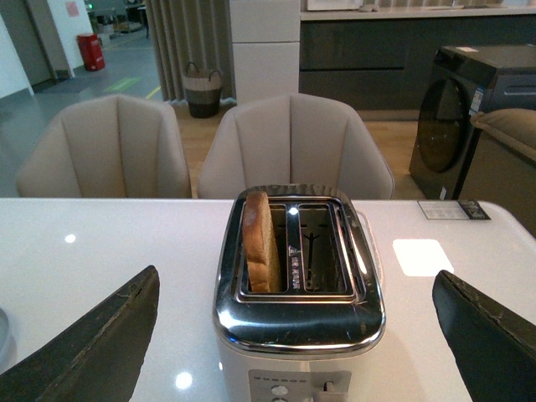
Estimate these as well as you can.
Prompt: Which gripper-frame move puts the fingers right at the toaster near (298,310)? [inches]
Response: Roughly 0.7 inches to the right, 5.6 inches down and 4.7 inches forward.

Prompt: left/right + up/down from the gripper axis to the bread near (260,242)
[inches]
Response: In the gripper's own frame, pointing the fingers straight at the bread near (260,242) calls for a shift of 0.6 inches to the left and 4.3 inches down.

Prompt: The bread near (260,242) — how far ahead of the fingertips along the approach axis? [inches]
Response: Something like 6.5 inches.

